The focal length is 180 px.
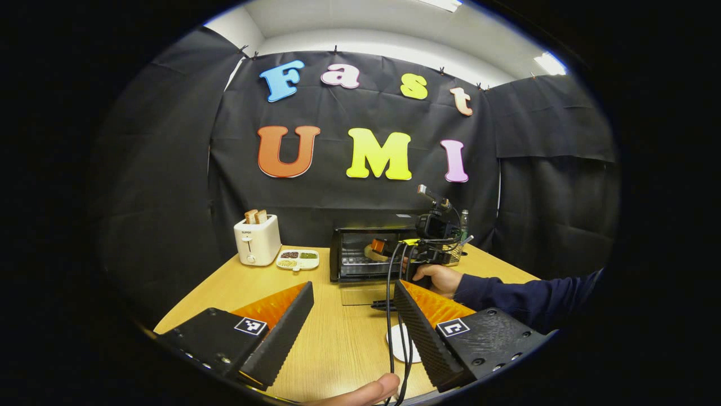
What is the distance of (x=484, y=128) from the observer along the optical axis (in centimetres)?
85.7

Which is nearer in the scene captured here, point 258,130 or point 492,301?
point 492,301

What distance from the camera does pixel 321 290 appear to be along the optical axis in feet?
1.387

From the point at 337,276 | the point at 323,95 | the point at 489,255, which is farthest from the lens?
the point at 323,95

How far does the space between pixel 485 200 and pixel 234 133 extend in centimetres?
145.9

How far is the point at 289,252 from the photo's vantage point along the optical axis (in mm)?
606

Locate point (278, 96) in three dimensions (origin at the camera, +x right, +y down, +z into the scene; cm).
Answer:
(-41.5, -65.5, 70.8)

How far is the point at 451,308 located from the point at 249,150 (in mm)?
924

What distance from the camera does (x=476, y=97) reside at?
0.819 metres

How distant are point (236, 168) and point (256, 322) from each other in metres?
0.862

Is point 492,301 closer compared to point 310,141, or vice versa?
point 492,301

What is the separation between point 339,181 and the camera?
832mm

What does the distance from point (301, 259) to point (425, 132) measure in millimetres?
952

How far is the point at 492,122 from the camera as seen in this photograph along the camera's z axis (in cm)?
84.2

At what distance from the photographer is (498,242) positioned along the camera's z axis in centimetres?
87.3

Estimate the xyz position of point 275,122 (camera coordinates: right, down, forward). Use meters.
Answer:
(-0.406, -0.472, 0.726)

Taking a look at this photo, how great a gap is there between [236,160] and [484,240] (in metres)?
1.501

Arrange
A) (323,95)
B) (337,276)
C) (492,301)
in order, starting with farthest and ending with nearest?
(323,95) → (337,276) → (492,301)

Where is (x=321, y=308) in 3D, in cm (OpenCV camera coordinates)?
(-8.2, 26.5, 34.8)

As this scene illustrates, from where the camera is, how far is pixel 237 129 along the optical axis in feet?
2.178

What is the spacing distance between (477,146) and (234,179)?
4.458 ft

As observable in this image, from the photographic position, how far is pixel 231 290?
34.1cm

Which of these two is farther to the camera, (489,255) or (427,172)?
(427,172)
